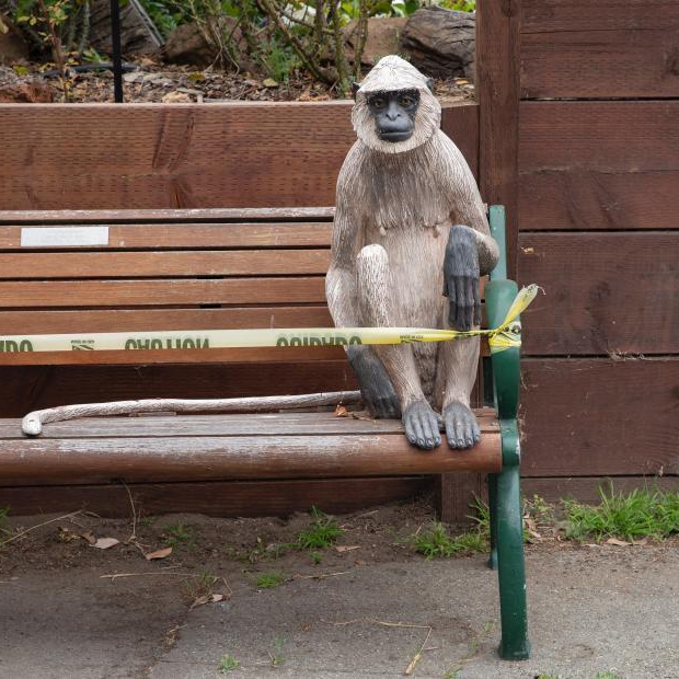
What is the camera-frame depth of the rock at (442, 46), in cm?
427.7
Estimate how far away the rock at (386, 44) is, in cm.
445.3
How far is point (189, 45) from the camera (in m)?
4.637
